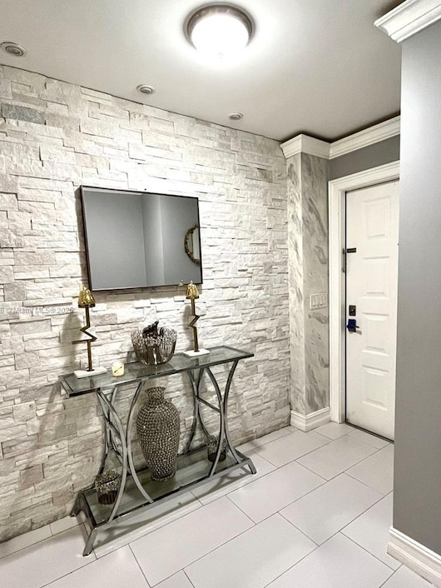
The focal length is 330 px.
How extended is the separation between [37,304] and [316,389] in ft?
7.37

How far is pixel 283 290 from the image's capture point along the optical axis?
2845 millimetres

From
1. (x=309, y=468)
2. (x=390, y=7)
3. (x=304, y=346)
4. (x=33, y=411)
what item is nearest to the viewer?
(x=390, y=7)

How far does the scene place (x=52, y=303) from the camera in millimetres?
1845

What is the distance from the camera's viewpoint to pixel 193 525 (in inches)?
70.5

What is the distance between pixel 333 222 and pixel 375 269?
0.54 metres

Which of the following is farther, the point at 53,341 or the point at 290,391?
the point at 290,391

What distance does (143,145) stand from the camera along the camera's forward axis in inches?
84.3

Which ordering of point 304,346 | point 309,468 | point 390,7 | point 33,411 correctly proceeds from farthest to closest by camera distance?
point 304,346
point 309,468
point 33,411
point 390,7

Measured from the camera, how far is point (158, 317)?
2216 millimetres

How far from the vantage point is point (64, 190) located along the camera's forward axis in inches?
74.1

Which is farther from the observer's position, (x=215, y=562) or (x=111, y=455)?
(x=111, y=455)

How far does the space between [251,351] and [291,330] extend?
0.46m

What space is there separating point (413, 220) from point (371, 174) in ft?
4.39

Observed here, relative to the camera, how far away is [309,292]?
278 cm

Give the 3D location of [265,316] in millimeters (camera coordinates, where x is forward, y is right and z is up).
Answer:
(2739, 381, -195)

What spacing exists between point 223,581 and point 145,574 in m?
0.37

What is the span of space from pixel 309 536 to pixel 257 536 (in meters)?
0.27

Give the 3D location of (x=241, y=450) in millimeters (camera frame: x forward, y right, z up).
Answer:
(2536, 169, -1227)

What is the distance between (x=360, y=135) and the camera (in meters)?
2.58

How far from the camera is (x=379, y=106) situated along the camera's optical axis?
223 centimetres

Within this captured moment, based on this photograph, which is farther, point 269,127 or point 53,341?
point 269,127

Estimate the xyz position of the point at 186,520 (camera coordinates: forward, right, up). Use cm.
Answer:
(183, -19, -129)
